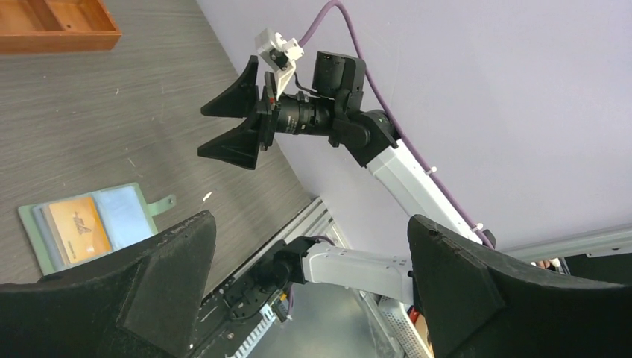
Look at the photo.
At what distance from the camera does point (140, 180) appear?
Depth: 55.0 centimeters.
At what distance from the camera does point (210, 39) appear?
Depth: 80.5 centimeters.
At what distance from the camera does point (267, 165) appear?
Depth: 80.3 centimeters.
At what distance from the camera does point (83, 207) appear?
Depth: 45.7 centimeters.
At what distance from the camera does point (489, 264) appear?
Depth: 8.5 centimeters.
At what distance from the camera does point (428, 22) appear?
Depth: 62.7 centimeters.
